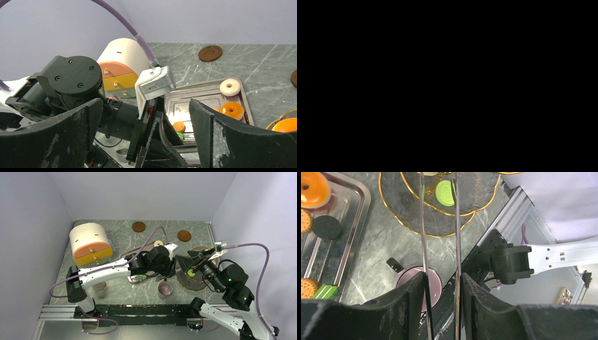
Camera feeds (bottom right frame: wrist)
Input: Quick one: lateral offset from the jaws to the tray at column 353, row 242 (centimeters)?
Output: 19.4 centimeters left
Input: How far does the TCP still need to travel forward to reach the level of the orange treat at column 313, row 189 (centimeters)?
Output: Approximately 17.5 centimeters
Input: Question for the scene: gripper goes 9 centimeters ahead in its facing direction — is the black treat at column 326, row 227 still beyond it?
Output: Yes
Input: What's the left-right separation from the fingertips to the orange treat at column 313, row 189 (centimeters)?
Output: 23.4 centimeters left
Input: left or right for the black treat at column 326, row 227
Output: Left
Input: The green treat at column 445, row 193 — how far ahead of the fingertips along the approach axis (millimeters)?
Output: Approximately 176 millimeters
